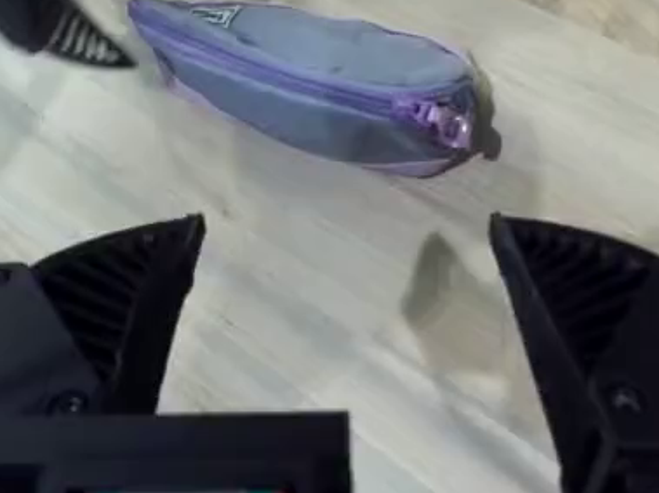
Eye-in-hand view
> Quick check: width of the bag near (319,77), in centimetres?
It's about 7.8 centimetres across.
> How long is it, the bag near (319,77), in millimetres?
around 210 millimetres
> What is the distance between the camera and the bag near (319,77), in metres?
Somewhere near 0.319 metres.
